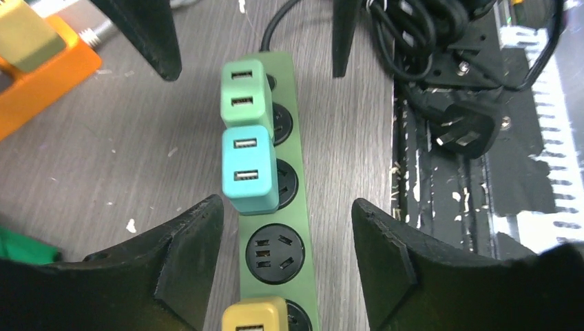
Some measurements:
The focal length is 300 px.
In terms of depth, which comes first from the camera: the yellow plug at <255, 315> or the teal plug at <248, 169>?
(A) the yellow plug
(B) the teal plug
A
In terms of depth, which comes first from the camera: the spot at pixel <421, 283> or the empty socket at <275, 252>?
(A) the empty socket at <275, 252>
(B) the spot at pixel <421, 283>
B
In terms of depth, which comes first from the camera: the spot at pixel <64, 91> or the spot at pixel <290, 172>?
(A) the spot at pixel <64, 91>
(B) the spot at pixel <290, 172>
B
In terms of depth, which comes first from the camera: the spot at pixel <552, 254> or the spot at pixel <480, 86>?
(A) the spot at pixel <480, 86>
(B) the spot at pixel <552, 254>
B
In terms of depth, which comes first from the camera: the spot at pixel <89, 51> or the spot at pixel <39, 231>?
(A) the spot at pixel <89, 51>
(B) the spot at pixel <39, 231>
B
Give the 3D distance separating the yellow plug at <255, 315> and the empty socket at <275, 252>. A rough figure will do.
2 in.
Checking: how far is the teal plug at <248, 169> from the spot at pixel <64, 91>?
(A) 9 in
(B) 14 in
A
